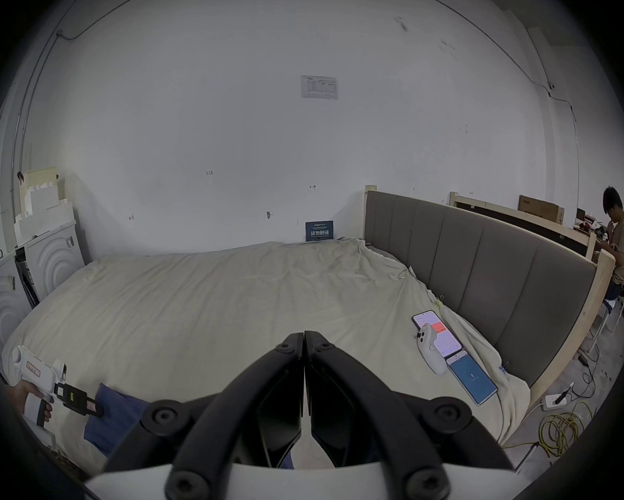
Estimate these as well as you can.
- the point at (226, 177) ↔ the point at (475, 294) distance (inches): 49.4
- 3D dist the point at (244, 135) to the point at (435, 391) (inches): 52.7
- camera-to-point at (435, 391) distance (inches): 11.6
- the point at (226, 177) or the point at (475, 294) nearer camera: point at (475, 294)
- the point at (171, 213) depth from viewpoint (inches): 40.8
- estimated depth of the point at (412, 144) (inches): 45.5
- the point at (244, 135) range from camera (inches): 38.4
